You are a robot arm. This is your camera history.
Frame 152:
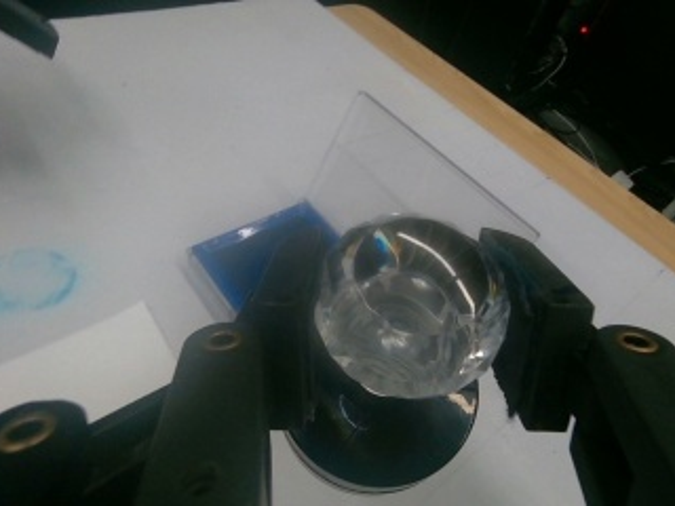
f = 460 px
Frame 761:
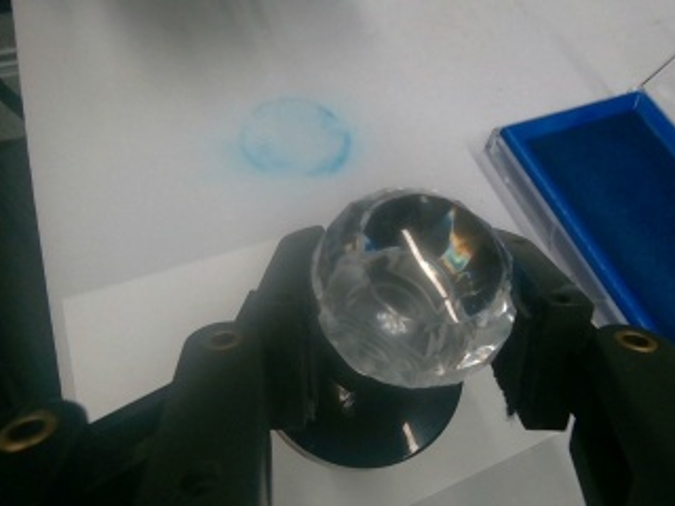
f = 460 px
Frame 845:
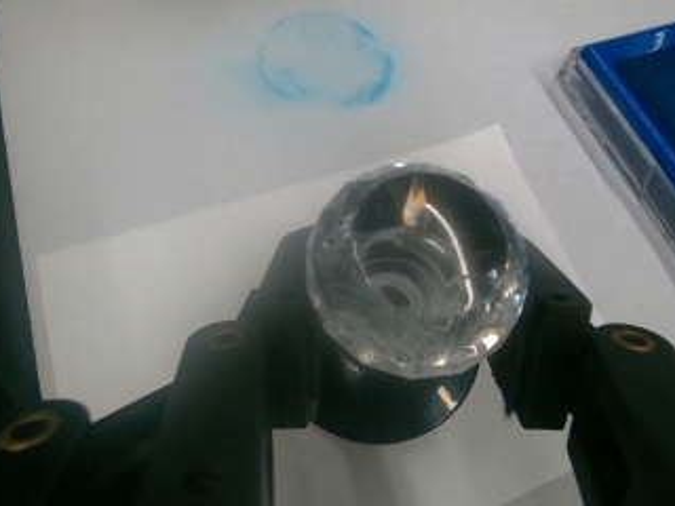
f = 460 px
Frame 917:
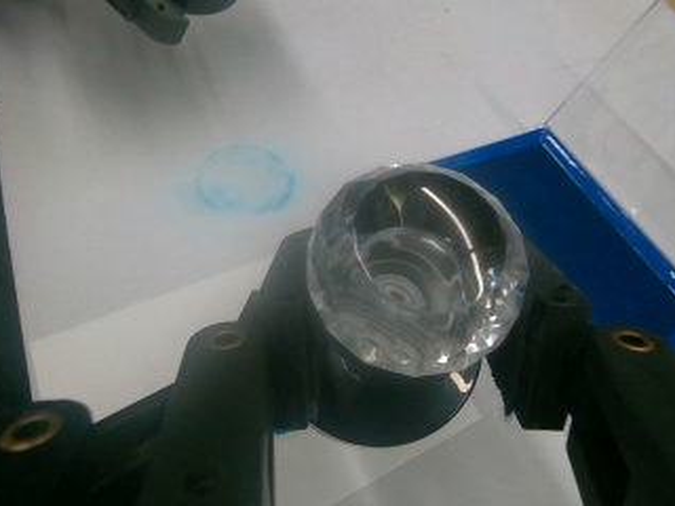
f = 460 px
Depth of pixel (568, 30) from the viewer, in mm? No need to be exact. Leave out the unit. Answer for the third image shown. 178
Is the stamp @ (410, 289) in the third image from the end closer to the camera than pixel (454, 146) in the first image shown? Yes
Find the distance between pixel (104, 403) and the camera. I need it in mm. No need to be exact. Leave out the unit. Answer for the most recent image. 175
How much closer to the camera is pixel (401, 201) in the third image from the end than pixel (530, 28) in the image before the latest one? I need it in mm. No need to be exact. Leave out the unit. 83
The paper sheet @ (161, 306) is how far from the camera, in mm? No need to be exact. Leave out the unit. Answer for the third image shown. 129
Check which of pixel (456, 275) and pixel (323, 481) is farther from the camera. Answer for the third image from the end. pixel (323, 481)
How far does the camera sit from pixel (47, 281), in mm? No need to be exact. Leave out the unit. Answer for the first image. 265
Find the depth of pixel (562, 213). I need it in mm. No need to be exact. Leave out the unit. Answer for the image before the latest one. 146
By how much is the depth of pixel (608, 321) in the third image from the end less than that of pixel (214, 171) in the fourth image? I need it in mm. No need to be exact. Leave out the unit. 67
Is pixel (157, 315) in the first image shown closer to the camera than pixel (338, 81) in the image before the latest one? No
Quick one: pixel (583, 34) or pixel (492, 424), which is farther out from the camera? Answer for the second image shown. pixel (583, 34)
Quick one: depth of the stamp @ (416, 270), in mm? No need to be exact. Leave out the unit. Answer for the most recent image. 91
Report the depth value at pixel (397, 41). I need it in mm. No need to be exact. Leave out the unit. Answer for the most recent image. 307
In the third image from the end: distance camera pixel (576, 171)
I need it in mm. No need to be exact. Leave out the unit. 190
